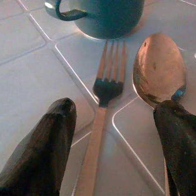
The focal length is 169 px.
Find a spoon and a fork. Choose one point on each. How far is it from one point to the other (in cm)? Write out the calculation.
Spoon: pixel (160, 70), depth ≈ 12.0 cm
Fork: pixel (101, 112), depth ≈ 11.7 cm
Offset in the image plane ≈ 5.1 cm
Depth offset = 12.0 - 11.7 = 0.3 cm
Straight-line distance = sqrt(offset in the image plane^2 + depth offset^2) = sqrt(5.1^2 + 0.3^2) = 5.1 cm
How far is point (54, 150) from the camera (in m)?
0.064
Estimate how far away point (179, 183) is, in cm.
7.0
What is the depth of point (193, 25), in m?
0.193
